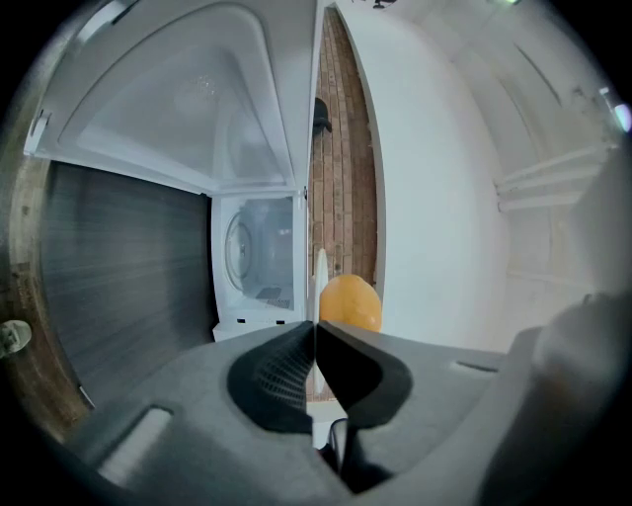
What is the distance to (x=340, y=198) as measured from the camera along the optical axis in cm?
82.7

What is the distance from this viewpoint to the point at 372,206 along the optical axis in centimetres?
84.8

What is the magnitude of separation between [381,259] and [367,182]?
47.3 centimetres

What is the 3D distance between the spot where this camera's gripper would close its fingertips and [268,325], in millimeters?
283

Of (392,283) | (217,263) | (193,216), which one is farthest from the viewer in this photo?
(392,283)

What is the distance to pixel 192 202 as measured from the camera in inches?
10.60

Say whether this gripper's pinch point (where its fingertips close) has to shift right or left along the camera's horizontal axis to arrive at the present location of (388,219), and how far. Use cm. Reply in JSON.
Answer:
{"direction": "right", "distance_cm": 37.3}

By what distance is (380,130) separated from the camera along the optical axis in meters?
0.700

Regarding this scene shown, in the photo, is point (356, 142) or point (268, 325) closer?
point (268, 325)

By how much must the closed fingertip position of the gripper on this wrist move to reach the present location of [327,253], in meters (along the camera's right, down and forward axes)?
(0.056, -0.037, 0.727)

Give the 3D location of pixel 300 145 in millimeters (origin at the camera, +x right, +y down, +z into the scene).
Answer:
(-16, -113, 141)

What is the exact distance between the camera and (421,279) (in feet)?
2.528

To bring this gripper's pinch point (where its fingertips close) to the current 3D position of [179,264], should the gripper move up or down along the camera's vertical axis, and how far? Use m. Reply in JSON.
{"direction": "up", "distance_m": 0.024}

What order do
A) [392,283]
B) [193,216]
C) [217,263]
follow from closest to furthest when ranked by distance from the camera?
[193,216], [217,263], [392,283]

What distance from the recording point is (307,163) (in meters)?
0.187

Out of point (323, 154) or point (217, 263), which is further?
point (323, 154)

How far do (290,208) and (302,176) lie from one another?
0.123 m

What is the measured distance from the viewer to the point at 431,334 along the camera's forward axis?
809 mm

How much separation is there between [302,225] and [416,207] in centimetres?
75.7

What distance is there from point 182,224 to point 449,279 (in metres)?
1.328

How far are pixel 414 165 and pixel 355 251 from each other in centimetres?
64.4

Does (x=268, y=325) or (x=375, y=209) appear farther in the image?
(x=375, y=209)

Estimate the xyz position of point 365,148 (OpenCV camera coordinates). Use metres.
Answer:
(0.322, -0.658, 0.827)

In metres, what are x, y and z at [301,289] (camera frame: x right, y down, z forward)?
(-0.033, 0.089, 0.337)

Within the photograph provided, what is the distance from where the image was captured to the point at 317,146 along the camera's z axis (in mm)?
798

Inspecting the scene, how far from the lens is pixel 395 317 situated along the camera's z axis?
769 mm

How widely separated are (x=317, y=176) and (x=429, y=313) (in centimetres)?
111.6
